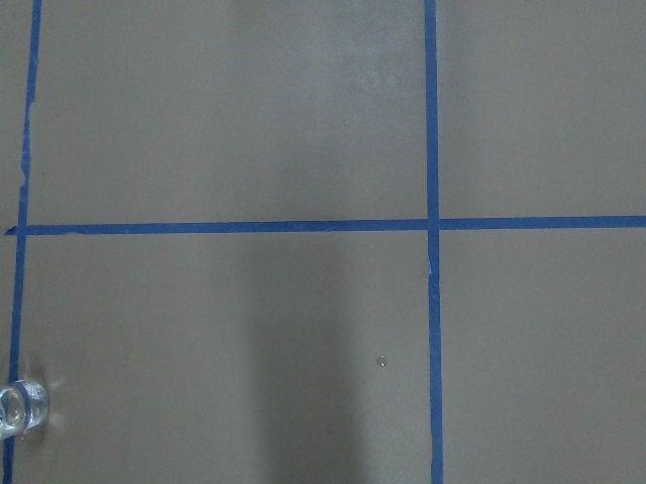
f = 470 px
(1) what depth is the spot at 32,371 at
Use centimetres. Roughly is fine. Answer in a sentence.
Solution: It's 45 cm away.
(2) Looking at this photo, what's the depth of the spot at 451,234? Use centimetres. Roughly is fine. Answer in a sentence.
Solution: I'd estimate 41 cm.
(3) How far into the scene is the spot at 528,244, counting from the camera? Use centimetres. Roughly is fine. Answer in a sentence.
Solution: The spot at 528,244 sits about 41 cm away.
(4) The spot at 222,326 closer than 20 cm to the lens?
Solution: no
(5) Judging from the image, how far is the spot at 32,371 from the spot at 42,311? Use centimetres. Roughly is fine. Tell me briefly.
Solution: Approximately 6 cm.
